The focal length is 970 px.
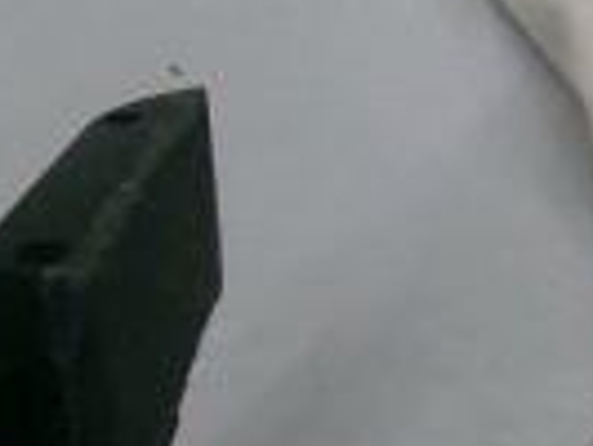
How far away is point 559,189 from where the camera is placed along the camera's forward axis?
0.160 m

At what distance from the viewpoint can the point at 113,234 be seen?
84 millimetres

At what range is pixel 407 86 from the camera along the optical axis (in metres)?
0.168

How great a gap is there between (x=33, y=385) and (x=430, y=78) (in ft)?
0.349

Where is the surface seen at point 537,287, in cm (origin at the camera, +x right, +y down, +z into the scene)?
(3.9, 1.0, 15.3)

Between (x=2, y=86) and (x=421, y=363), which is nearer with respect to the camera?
(x=421, y=363)

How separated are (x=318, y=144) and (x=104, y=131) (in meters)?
0.067

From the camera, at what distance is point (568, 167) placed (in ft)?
0.531

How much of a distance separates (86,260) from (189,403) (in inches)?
2.83

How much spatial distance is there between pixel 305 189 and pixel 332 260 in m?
0.013

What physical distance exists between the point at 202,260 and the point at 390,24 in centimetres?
7.9

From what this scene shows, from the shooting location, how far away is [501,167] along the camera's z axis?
162mm

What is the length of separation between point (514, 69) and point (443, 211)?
0.031 metres

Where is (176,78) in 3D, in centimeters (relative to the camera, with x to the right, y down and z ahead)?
(-1.9, -2.4, 17.0)

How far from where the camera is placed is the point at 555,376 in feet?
0.482

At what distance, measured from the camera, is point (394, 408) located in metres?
0.146

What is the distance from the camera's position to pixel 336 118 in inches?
6.54

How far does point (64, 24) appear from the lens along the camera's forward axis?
174 millimetres

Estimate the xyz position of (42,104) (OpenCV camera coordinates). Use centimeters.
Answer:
(-4.0, -1.9, 16.8)
